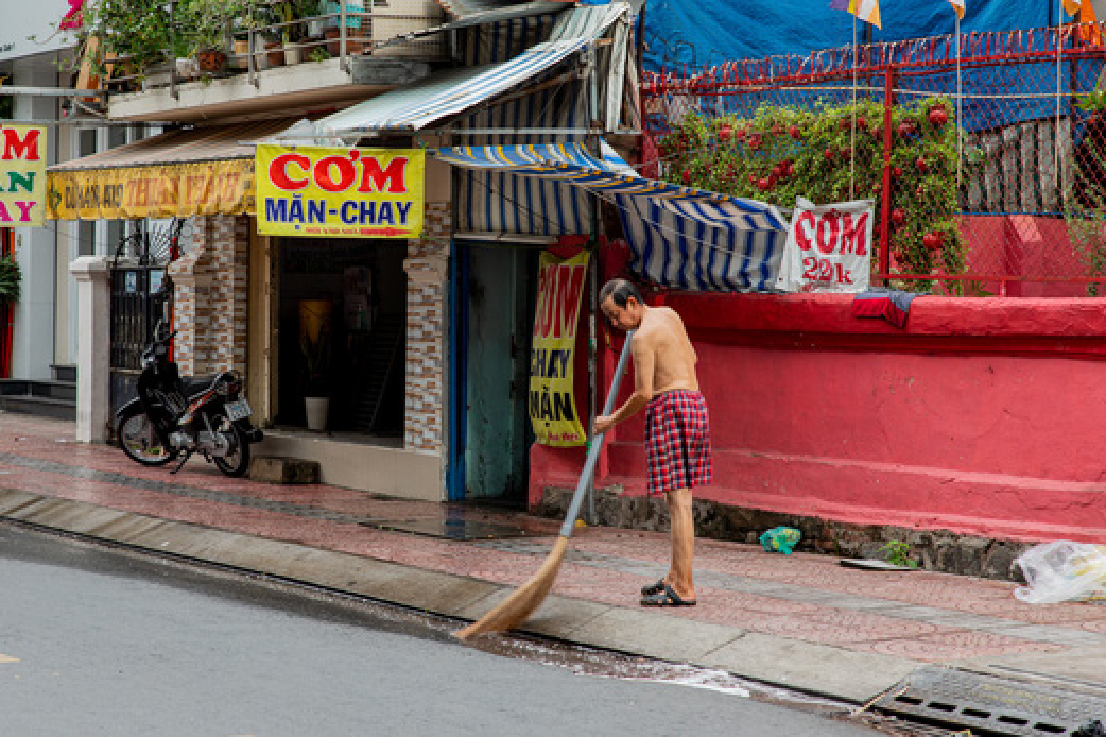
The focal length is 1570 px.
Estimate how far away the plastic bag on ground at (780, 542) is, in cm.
1089.1
